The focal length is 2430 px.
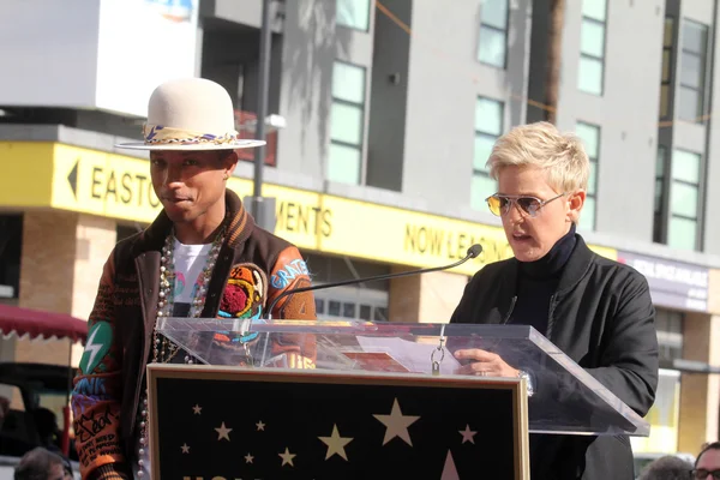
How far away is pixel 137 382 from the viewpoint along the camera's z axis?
6832mm

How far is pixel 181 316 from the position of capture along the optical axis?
7015mm

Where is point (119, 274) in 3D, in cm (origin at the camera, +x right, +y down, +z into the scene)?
(-71, 10, 713)

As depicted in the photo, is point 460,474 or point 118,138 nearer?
point 460,474

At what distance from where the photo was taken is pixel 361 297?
1802 inches

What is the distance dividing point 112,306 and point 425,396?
6.48 feet

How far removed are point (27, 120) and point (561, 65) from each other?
15.3 metres

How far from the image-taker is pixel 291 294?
22.5 feet

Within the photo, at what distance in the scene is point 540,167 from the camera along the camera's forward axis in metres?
6.66

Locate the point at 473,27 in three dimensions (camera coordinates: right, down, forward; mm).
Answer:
(2285, -4293, 48994)

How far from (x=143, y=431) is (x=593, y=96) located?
47675 mm

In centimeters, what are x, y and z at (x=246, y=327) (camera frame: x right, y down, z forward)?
(-26, 20, 549)

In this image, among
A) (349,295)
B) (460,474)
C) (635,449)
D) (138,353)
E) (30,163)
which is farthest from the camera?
(635,449)

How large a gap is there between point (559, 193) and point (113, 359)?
4.54ft

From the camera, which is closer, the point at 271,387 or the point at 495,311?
the point at 271,387

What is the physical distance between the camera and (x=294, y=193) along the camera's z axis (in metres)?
42.5

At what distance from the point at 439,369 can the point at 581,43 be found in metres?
48.6

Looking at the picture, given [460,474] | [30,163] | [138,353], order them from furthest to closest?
1. [30,163]
2. [138,353]
3. [460,474]

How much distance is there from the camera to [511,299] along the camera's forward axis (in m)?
6.84

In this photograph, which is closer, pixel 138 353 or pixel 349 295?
pixel 138 353

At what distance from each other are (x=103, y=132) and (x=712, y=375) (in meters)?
23.5

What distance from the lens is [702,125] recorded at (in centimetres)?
5843

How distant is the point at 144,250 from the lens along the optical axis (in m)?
7.12
